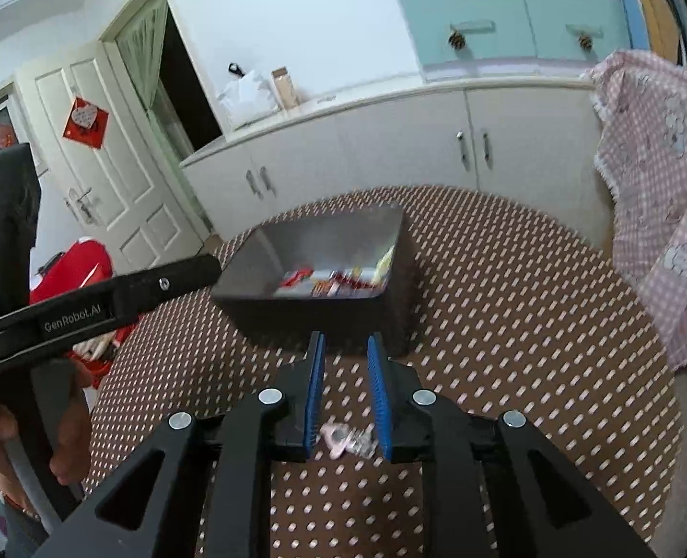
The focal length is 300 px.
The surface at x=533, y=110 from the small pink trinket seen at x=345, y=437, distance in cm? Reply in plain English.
About 85.1 centimetres, straight-line.
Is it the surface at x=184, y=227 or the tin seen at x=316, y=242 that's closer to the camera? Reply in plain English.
Pretty sure it's the tin seen at x=316, y=242.
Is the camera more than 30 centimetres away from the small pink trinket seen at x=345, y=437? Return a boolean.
False
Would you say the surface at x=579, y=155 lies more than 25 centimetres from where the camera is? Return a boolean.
True
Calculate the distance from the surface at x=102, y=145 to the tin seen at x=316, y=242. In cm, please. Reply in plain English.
Roughly 199.2 centimetres in a straight line.
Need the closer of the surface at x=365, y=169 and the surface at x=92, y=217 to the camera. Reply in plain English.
The surface at x=365, y=169 sits closer.
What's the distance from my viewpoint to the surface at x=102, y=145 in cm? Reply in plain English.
Somewhere near 128.3 centimetres.
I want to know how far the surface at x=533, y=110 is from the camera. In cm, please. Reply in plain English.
Maybe 57.8 centimetres.
